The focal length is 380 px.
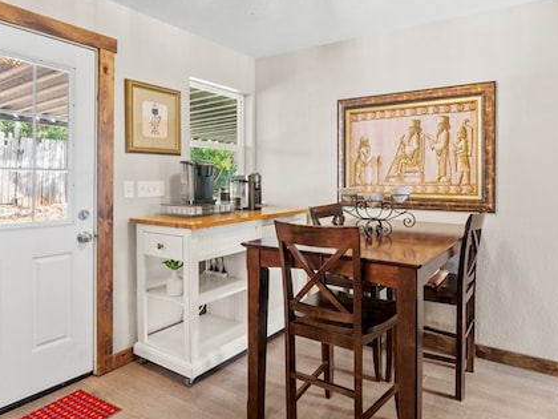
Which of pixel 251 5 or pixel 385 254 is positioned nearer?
pixel 385 254

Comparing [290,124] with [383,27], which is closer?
[383,27]

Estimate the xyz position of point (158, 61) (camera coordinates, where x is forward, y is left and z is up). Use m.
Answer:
(2.84, 0.85, 1.07)

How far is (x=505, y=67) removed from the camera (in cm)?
235

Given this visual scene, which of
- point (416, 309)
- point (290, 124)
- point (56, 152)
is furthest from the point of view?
point (290, 124)

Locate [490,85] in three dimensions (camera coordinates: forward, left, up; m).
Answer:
(2.39, -1.42, 0.82)

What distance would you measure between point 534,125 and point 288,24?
1837 millimetres

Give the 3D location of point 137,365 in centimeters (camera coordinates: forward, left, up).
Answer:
(271, 92, -102)

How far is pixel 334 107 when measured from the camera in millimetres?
3144

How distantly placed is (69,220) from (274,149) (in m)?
1.75

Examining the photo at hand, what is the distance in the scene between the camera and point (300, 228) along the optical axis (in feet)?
5.31

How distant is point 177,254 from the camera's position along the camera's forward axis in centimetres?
244

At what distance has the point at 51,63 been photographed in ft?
7.60

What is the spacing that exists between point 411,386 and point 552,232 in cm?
151

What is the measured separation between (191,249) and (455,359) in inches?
63.9

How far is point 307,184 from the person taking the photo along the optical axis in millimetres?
3357

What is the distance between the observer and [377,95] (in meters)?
2.89

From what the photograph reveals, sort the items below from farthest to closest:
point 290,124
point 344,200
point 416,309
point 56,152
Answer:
point 290,124, point 344,200, point 56,152, point 416,309

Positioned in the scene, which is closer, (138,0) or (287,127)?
(138,0)

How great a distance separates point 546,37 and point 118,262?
3106mm

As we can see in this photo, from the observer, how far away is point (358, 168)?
3026 millimetres

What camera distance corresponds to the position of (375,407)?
1.63 m

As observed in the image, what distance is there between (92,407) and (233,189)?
5.63 ft
